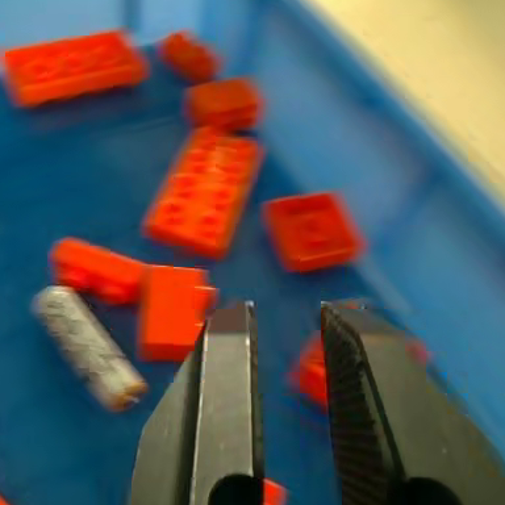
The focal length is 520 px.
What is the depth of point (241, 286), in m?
0.203
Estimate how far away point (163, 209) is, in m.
0.208
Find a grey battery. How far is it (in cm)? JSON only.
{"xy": [86, 349], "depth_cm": 17.1}
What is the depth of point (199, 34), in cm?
26.6
